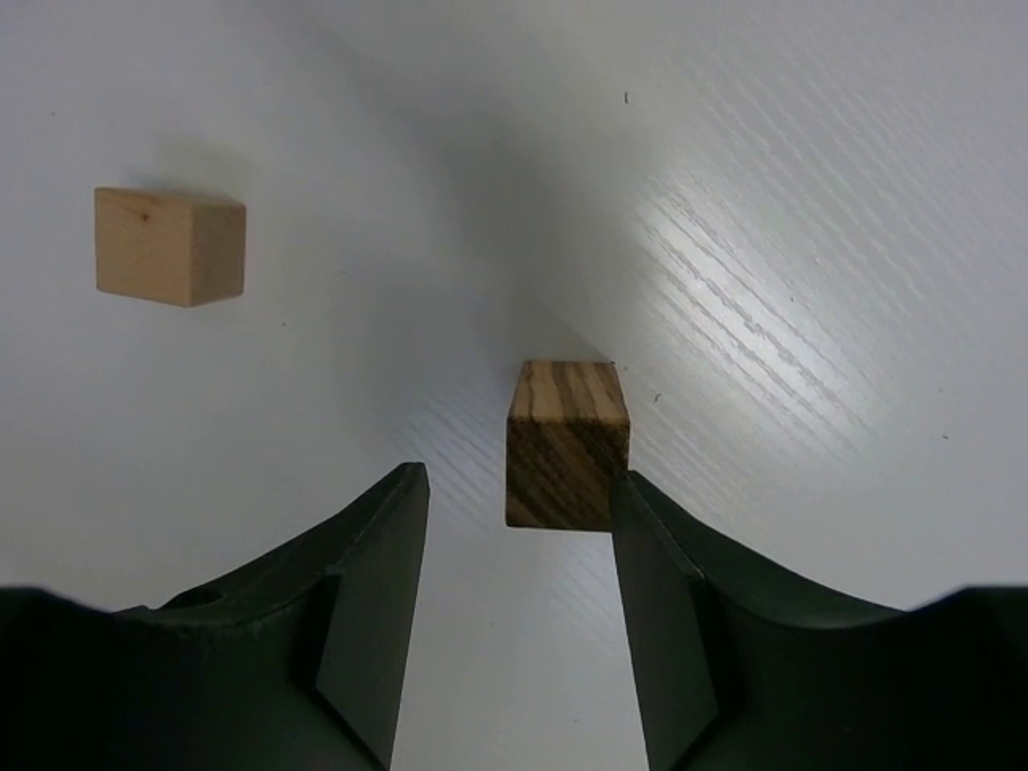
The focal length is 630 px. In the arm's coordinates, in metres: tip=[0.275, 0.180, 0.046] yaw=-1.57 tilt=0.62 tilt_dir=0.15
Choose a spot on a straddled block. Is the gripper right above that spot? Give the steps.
Straddled block: at (567, 447)
Where the gripper would land: (514, 483)
Offset right in the image ≈ 0.013 m
Offset up in the image ≈ 0.009 m
Image right, in the arm's axes = (cos(yaw), sin(yaw)) = (cos(-1.57), sin(-1.57)) = (0.001, -1.000)
Image up, in the arm's axes = (-sin(yaw), cos(yaw)) = (1.000, 0.001)
Move = offset right × image right + offset up × image up = 0.013 × (0.001, -1.000) + 0.009 × (1.000, 0.001) = (0.009, -0.013) m
New position = tip + move = (0.275, 0.180) + (0.009, -0.013) = (0.284, 0.167) m
Length of the move = √(0.009² + (-0.013)²) = 0.016 m
Lined up (within 0.02 m)? 0.016 < 0.02, so yes
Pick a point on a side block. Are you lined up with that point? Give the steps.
Side block: at (167, 248)
Where the gripper would land: (514, 483)
Offset right in the image ≈ -0.102 m
Offset up in the image ≈ 0.055 m
Image right, in the arm's axes = (cos(yaw), sin(yaw)) = (cos(-1.57), sin(-1.57)) = (0.001, -1.000)
Image up, in the arm's axes = (-sin(yaw), cos(yaw)) = (1.000, 0.001)
Move = offset right × image right + offset up × image up = -0.102 × (0.001, -1.000) + 0.055 × (1.000, 0.001) = (0.055, 0.102) m
New position = tip + move = (0.275, 0.180) + (0.055, 0.102) = (0.330, 0.282) m
Length of the move = √(0.055² + 0.102²) = 0.116 m
Lined up (within 0.02 m)? 0.116 ≥ 0.02, so no
